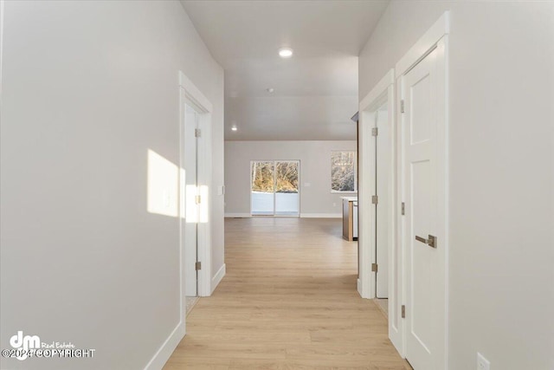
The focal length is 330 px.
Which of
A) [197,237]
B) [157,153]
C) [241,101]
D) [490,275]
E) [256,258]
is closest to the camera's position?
[490,275]

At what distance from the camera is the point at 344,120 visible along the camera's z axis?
862 centimetres

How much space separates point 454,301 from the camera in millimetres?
1604

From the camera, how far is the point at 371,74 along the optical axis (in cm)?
315

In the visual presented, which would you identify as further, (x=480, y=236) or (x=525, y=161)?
(x=480, y=236)

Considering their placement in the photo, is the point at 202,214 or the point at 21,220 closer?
the point at 21,220

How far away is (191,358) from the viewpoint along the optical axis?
228 cm

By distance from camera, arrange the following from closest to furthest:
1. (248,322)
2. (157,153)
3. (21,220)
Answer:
1. (21,220)
2. (157,153)
3. (248,322)

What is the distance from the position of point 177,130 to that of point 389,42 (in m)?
1.80

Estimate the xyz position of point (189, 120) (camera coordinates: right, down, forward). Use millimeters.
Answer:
(-921, -672, 3430)

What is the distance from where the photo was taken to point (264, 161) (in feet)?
37.6

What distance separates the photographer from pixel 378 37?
289cm

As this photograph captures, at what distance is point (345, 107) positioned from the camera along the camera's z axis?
736cm

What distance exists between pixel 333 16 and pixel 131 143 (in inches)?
80.5

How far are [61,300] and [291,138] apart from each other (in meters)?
9.94

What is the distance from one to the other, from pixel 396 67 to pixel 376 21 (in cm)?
73

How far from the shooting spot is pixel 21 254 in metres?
1.03

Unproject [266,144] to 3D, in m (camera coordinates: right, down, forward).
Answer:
(-0.37, -1.41, 11.33)

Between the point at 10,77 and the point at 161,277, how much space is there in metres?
1.53

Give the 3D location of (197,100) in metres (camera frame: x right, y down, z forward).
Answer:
(-0.73, -0.78, 3.00)

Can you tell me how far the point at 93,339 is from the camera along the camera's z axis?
1403 millimetres

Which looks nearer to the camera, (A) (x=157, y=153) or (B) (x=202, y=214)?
(A) (x=157, y=153)

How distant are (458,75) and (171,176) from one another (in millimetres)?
1858
